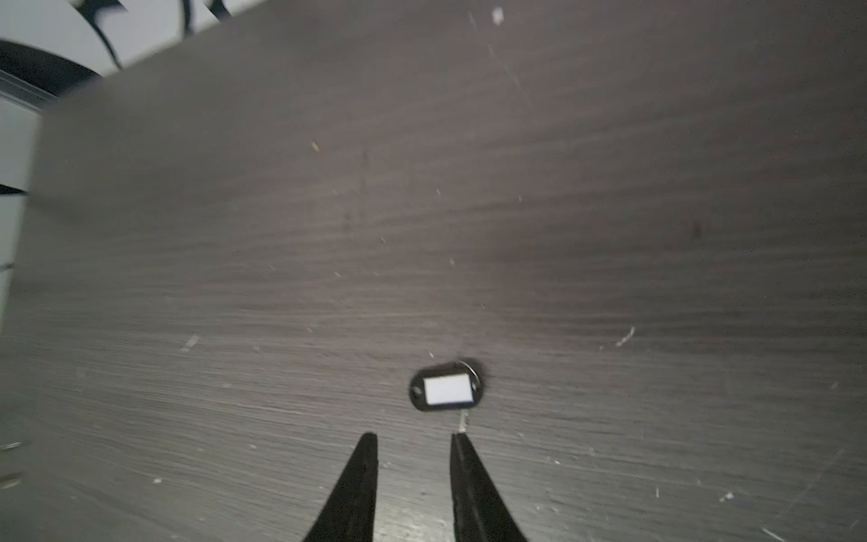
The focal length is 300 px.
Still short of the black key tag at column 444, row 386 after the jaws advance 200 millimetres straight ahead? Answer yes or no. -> No
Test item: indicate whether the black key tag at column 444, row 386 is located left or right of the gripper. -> Right
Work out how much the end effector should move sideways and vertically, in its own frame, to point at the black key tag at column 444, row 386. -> 20 millimetres to the right, 53 millimetres down
